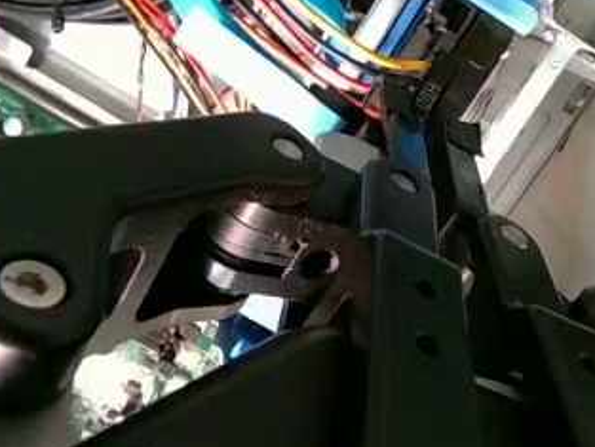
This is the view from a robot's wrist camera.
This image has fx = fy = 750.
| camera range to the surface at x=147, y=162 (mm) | 93 |
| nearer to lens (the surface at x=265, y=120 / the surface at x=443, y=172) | surface at x=265, y=120 |
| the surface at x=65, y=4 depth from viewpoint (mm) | 266 |
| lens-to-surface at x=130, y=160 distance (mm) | 92 |
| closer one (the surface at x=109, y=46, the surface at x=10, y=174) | surface at x=10, y=174 |
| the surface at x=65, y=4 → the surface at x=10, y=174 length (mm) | 204 |
